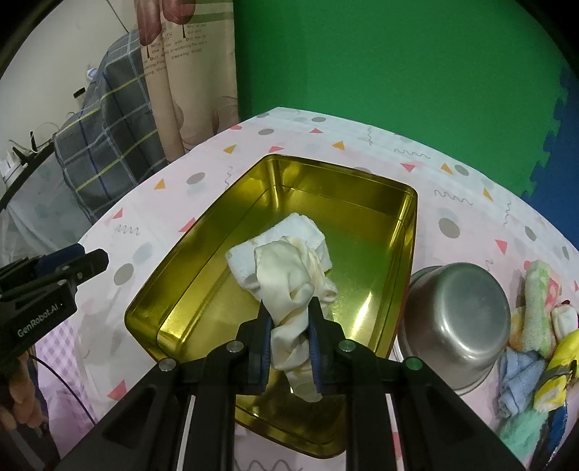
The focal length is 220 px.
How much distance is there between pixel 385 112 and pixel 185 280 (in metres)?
0.465

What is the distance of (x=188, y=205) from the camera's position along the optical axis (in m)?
0.281

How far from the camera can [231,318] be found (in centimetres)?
18.1

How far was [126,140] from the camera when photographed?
20.24 inches

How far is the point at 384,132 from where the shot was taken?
381 mm

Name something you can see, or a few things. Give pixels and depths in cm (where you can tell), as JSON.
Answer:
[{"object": "gold rectangular tin", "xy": [203, 290], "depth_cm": 19.7}, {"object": "crumpled cream cloth", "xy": [286, 275], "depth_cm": 10.7}, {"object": "upturned steel bowl", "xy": [460, 315], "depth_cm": 12.1}, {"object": "folded white towel", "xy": [304, 232]}]

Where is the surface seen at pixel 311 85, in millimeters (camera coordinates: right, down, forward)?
(56, -387, 435)

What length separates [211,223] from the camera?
0.671 feet

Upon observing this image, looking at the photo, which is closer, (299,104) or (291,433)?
(291,433)

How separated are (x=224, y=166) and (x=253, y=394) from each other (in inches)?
13.30

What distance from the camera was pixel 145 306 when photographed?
15.2 centimetres

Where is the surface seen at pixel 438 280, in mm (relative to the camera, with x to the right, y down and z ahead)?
(118, 27, 145)

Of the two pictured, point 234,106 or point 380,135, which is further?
point 234,106

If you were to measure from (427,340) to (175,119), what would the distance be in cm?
60.0

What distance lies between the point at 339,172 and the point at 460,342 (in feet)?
0.655

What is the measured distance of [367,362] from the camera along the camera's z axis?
0.068 m

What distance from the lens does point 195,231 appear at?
0.189 metres

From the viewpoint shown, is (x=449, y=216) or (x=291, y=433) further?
(x=449, y=216)
